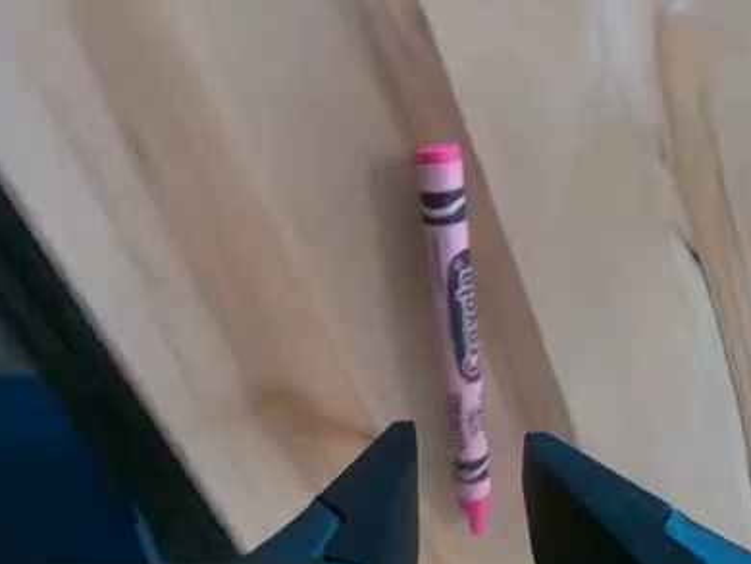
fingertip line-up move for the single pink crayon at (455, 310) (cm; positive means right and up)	(-0.5, 1.7)
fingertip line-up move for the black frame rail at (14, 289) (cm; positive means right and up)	(-10.8, 1.8)
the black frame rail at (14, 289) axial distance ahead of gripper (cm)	4.4
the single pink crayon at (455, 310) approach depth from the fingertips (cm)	2.9
